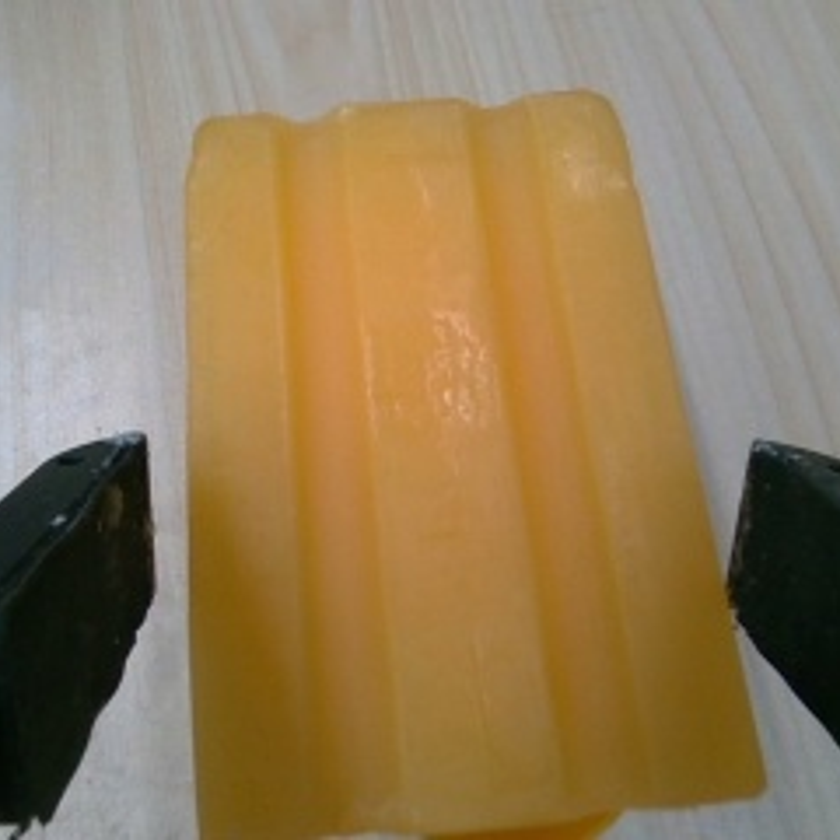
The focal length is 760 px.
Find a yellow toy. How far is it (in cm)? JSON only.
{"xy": [456, 474], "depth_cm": 10.6}
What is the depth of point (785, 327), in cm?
20.3
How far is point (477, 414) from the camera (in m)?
0.109
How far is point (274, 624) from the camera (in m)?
0.101
